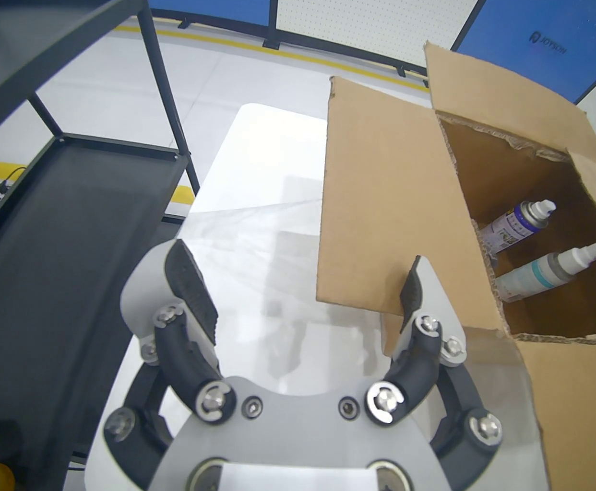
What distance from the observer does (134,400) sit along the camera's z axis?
2.69 inches

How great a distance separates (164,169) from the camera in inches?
24.08

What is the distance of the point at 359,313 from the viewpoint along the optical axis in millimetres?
287

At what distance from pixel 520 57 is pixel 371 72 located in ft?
4.145

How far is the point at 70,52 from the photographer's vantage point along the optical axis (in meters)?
0.235

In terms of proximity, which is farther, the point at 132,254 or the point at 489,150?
the point at 132,254

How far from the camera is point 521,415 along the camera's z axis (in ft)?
0.848

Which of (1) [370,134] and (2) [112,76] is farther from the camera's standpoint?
(2) [112,76]

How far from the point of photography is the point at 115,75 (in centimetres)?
140.2

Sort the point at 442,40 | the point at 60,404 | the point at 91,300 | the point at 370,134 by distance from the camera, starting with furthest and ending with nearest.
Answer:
1. the point at 442,40
2. the point at 91,300
3. the point at 60,404
4. the point at 370,134

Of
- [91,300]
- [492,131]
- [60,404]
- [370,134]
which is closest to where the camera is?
[370,134]

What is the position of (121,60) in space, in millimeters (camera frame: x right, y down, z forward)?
(-1241, -1297, 1498)

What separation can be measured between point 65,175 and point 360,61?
89.69 inches

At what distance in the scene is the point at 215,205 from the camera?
0.331 meters

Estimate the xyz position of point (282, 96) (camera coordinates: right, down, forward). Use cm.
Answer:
(-10.8, -102.6, 155.4)

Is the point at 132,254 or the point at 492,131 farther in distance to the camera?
the point at 132,254

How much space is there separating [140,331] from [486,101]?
1.255ft

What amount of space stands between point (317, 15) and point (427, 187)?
2.314 m

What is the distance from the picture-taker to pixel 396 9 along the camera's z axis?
61.68 inches

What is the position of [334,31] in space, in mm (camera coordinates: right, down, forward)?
(291, -1725, 1764)

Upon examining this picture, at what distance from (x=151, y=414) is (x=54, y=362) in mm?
515

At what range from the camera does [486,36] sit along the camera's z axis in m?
1.589

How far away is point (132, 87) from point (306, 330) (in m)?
1.858
